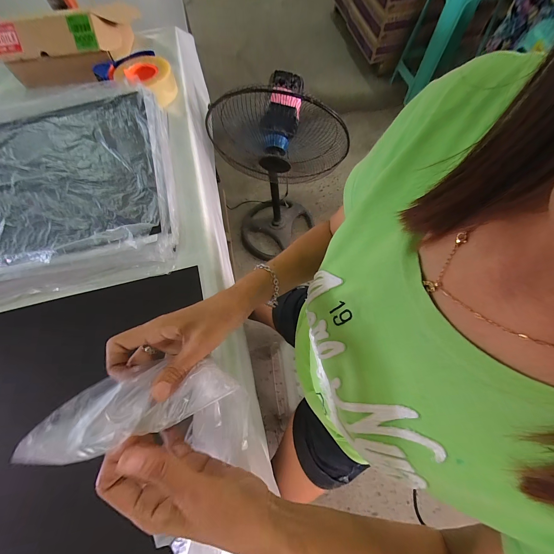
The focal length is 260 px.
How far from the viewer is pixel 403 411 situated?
0.20 meters

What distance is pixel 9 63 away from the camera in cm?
63.2

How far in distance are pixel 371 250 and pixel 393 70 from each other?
2.65 meters

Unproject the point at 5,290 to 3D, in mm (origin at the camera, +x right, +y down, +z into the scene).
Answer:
(-444, 23, 424)

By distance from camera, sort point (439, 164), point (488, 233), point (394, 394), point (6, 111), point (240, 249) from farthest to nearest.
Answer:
1. point (240, 249)
2. point (6, 111)
3. point (394, 394)
4. point (439, 164)
5. point (488, 233)

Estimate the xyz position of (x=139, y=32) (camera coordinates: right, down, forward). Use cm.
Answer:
(-41.6, -74.2, 78.6)

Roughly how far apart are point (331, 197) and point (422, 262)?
1.55 meters

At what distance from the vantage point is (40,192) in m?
0.48

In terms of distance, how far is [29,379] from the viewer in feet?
1.66

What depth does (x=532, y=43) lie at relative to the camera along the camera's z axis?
1.20 metres

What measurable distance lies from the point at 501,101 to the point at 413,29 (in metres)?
2.59

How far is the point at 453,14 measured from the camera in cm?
148.9

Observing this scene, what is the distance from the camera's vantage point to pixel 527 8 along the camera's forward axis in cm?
133.7

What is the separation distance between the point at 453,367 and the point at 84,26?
918 mm

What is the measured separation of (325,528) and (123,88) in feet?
2.68

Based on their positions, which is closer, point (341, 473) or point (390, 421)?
point (390, 421)

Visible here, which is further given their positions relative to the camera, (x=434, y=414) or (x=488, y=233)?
(x=434, y=414)

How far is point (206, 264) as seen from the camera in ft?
1.54

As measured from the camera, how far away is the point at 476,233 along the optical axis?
0.505 ft

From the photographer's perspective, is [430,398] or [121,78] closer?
[430,398]

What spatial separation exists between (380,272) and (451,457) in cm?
13.9

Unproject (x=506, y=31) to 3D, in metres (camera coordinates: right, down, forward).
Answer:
(1.272, -1.361, 1.441)

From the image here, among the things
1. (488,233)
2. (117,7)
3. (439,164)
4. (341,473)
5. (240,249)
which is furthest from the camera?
(240,249)
